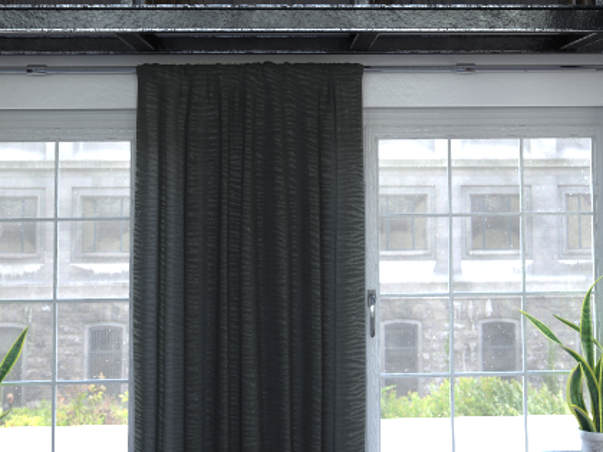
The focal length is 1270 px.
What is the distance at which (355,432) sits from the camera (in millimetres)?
5364

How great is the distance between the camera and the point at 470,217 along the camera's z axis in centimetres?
556

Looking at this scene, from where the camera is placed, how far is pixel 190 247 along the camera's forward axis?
17.3 ft

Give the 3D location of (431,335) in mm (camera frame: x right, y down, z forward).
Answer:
(564, 467, 5585)

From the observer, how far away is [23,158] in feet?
18.2

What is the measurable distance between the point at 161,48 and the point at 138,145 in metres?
0.42

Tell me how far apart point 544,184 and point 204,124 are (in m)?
1.51

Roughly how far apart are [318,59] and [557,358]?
1.66m

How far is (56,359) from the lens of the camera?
5574 mm

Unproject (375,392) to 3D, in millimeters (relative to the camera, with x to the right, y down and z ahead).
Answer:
(319, 703, 5564)

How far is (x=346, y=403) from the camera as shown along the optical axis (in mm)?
5328

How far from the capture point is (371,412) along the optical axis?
557 cm

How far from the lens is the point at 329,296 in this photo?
5358 mm

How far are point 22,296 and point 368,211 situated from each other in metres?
1.51

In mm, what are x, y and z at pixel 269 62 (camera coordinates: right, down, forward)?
(-136, -681, 5287)

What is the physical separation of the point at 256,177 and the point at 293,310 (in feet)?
1.87

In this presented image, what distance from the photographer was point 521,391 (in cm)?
560

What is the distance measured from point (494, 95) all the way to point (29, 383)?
2311 millimetres
